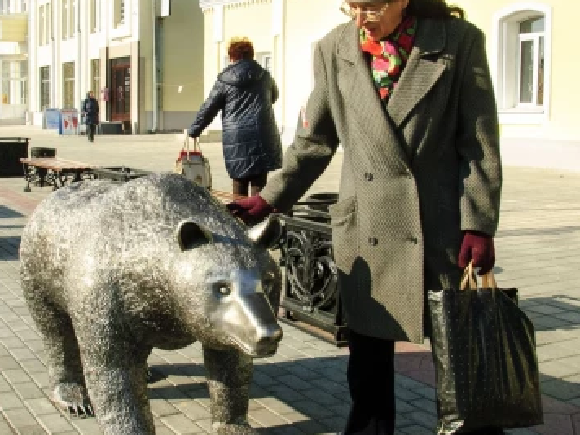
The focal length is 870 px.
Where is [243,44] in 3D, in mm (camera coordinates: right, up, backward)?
(-387, 1437, -7200)

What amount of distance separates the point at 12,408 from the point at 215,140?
22350 millimetres

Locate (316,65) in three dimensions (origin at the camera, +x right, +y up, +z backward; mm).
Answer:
(104, 591, -3382)

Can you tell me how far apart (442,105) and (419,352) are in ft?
7.86

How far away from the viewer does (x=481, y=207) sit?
9.86 ft

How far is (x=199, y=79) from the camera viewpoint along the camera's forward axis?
111ft

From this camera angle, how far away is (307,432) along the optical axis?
3911 mm

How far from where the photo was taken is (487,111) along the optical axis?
307 centimetres

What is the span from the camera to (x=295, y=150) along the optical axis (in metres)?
3.51

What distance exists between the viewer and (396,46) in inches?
125

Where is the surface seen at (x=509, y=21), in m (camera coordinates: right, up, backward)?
(4.25, 3.79, -16.93)

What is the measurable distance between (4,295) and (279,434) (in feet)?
11.5

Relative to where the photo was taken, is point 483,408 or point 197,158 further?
point 197,158

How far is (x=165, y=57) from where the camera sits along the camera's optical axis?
3321 centimetres

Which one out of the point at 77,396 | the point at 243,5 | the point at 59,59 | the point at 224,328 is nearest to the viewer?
the point at 224,328

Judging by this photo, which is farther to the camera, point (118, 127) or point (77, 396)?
point (118, 127)

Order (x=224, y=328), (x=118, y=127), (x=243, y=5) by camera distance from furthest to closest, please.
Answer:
(x=118, y=127), (x=243, y=5), (x=224, y=328)

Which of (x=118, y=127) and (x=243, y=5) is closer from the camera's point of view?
(x=243, y=5)

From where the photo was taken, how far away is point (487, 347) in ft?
9.64

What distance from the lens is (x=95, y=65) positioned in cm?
3713

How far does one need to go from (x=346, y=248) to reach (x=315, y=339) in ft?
7.33

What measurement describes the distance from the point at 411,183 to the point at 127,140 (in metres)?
26.1

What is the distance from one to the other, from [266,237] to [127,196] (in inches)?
24.3
